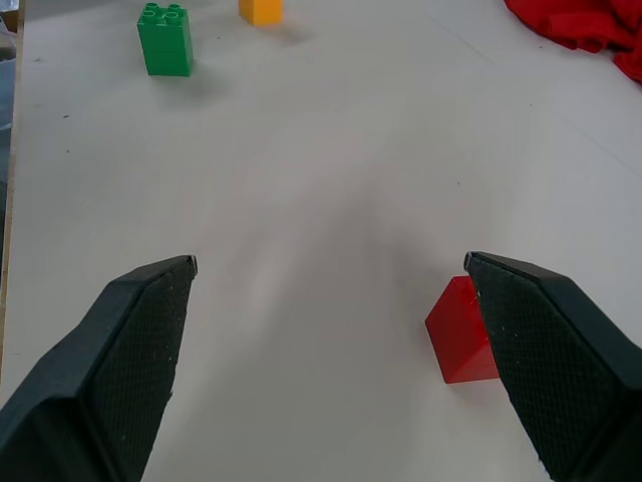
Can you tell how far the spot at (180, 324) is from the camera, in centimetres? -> 9 centimetres.
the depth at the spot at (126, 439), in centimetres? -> 6 centimetres.
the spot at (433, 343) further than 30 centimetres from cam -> No.
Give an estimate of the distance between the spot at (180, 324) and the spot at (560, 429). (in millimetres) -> 78 millimetres.
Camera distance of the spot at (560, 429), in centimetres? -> 7 centimetres.
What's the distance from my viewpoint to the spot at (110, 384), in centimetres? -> 6 centimetres.
